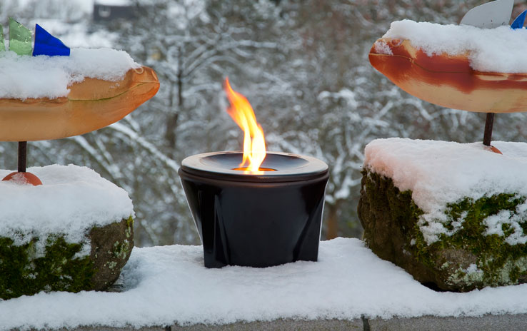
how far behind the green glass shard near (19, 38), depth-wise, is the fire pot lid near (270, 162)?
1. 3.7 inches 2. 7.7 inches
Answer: 2
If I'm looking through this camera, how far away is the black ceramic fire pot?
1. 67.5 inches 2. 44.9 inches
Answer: 2
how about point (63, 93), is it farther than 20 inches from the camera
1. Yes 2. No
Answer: 1
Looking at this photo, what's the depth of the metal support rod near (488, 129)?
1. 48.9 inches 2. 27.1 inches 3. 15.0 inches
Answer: 1
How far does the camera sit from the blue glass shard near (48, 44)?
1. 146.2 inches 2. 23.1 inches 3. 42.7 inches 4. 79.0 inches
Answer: 3
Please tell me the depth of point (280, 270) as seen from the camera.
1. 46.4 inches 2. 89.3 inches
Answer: 1
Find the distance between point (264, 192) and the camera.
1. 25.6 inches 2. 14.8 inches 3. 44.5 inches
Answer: 3
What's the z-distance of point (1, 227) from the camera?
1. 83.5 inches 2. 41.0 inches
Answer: 2
